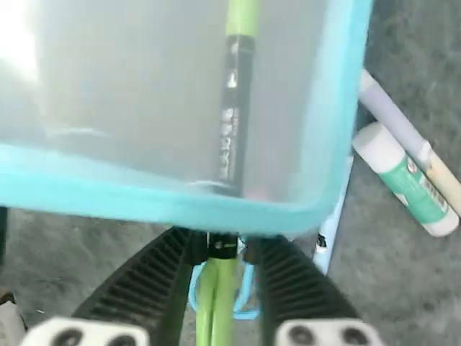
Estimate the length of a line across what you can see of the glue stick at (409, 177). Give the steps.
Real size ≈ 2.0 cm
Edge pixels: (393, 192), (419, 170)
Size in pixels = √((419 − 393)² + (192 − 170)²) = 34 px
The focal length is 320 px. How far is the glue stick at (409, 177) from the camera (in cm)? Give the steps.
Depth = focal length × real size / size in pixels = 320 × 2.0 / 34 = 18.8 cm
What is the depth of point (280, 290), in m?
0.09
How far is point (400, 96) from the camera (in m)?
0.19
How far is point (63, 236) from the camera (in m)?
0.22
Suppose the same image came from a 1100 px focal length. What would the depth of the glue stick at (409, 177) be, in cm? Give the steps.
Depth = focal length × real size / size in pixels = 1100 × 2.0 / 34 = 64.7 cm
